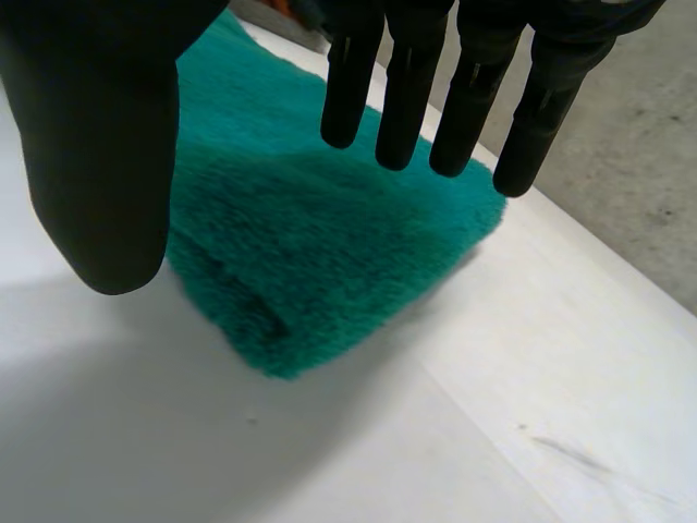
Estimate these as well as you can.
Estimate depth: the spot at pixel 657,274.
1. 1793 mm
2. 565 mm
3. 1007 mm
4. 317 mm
2. 565 mm
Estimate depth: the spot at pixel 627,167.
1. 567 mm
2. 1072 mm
1. 567 mm
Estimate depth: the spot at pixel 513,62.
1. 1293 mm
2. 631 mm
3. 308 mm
2. 631 mm
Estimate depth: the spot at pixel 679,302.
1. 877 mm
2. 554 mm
2. 554 mm
